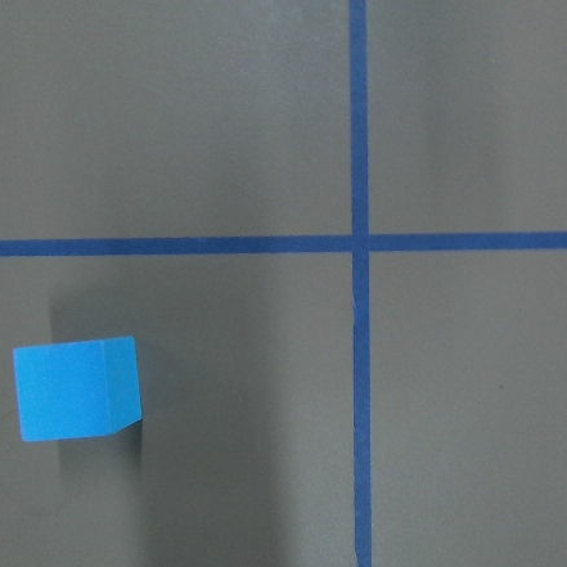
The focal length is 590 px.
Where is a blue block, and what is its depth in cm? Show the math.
Pixel: (76, 388)
Endpoints: (18, 395), (137, 384)
Apparent span = sqrt((137 - 18)**2 + (395 - 384)**2) = 120 px
True span ~ 6.5 cm
Distance = focal length * true span / apparent span = 590 * 6.5 / 120 = 32.0 cm
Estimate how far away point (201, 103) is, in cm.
35.7
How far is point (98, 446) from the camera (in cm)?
36.6
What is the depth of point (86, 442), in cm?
36.6
